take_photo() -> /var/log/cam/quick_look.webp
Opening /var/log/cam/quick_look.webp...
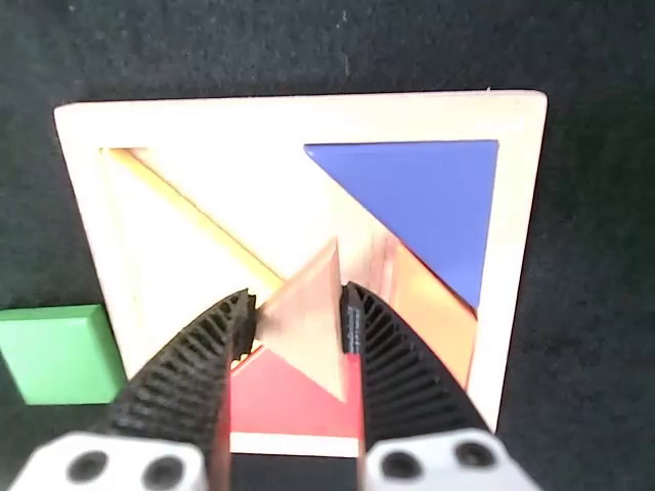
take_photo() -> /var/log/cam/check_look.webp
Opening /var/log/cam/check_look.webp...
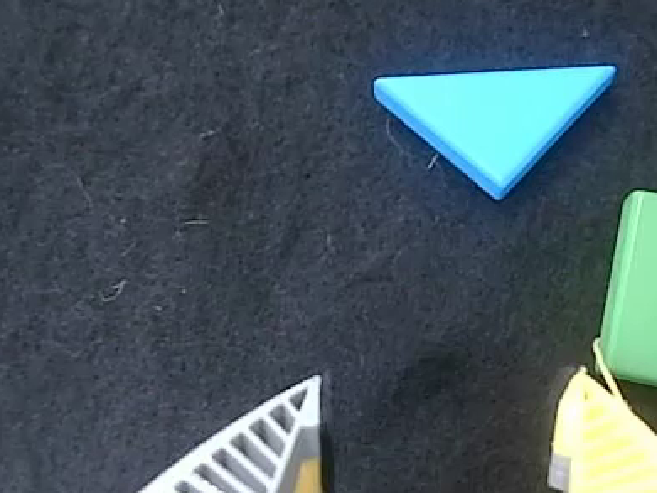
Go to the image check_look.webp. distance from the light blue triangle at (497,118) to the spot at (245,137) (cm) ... 5.3
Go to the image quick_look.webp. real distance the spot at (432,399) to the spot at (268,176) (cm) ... 7.5
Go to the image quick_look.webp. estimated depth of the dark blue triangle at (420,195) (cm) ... 12.7
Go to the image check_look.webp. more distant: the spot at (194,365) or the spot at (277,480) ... spot at (194,365)
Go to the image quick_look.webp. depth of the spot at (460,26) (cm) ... 11.4
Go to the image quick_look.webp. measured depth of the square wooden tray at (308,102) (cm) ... 12.1
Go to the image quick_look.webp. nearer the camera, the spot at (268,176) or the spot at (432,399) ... spot at (432,399)
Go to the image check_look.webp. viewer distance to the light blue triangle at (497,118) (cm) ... 15.1
